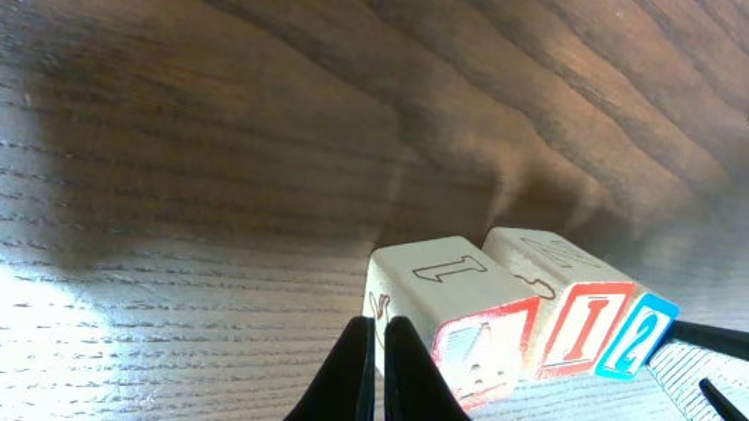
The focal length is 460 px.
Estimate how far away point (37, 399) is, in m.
0.090
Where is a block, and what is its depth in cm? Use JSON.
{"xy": [437, 283], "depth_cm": 10.3}
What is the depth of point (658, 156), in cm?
16.2
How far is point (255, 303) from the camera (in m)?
0.105
